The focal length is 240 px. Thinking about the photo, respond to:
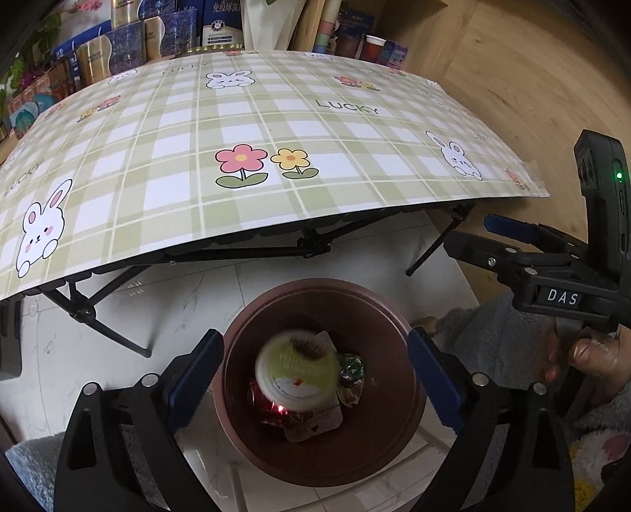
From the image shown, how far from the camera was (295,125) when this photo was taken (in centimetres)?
21.4

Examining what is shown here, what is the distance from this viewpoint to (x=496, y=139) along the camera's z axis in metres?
0.45

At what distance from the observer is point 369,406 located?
0.34 metres

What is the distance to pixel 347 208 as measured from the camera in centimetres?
16.7

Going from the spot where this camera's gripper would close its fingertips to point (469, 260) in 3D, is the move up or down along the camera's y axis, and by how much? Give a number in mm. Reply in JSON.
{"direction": "up", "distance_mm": 35}

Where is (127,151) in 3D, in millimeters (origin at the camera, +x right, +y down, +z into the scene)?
(-173, -103, 158)

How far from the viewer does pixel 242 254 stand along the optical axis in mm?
292

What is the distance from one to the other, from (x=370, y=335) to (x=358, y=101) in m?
0.35

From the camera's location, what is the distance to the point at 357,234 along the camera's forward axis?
815 mm

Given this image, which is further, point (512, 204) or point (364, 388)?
point (512, 204)

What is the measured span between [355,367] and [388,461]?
0.20m

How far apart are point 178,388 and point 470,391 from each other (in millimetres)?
100

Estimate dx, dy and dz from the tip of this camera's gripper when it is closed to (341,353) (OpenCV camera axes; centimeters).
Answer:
(4.9, 12.8, 27.8)

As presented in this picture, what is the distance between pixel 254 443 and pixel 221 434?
29.8 cm

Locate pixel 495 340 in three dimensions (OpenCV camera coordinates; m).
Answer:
(0.257, 0.111, 0.258)

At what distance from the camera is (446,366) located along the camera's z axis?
0.246 feet

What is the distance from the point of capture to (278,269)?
69.0 centimetres

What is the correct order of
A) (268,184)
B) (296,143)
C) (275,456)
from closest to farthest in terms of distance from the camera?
(268,184), (296,143), (275,456)

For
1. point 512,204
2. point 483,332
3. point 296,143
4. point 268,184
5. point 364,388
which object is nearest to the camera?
point 268,184

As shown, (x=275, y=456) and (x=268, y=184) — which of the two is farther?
(x=275, y=456)

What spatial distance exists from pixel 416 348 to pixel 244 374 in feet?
0.97

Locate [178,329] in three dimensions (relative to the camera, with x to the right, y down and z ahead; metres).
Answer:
(-0.351, 0.175, 0.541)

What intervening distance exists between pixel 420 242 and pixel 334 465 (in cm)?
81.4

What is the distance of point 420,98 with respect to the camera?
405 millimetres

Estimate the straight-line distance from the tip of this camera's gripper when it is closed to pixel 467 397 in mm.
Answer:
88

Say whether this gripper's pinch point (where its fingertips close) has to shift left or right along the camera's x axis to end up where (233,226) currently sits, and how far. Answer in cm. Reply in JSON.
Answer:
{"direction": "left", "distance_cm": 4.8}
